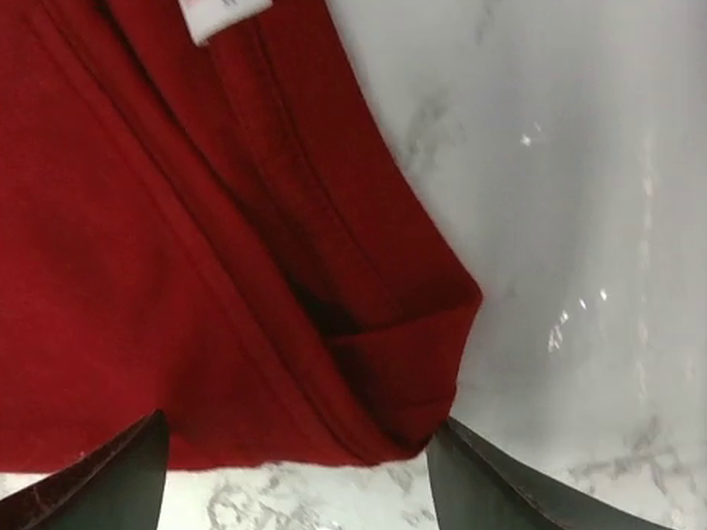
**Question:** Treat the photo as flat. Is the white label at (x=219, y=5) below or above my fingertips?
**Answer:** above

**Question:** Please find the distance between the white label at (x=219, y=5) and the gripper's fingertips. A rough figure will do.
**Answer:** 4 inches

